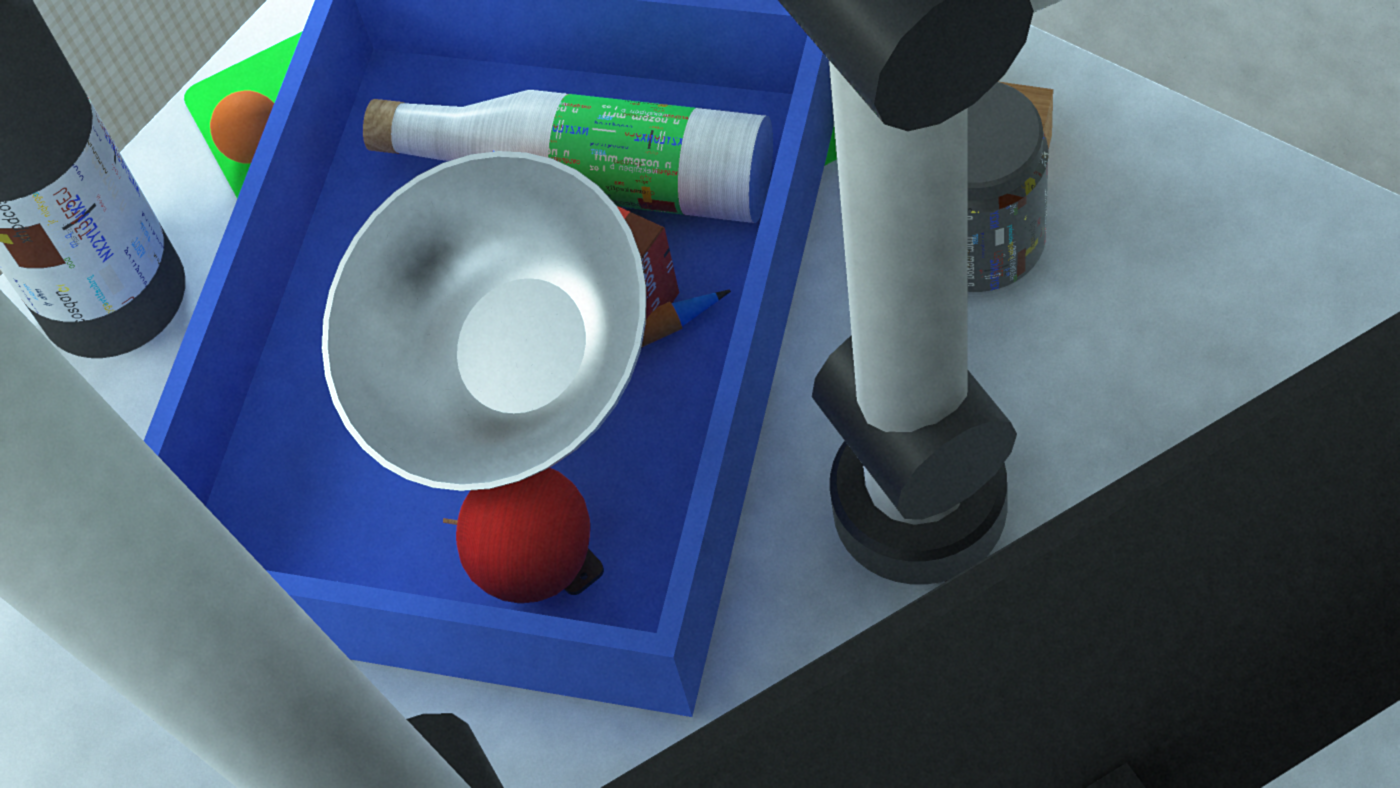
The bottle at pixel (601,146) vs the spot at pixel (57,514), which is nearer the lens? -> spot at pixel (57,514)
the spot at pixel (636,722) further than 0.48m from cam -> yes
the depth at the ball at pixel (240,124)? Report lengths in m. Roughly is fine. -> 1.3
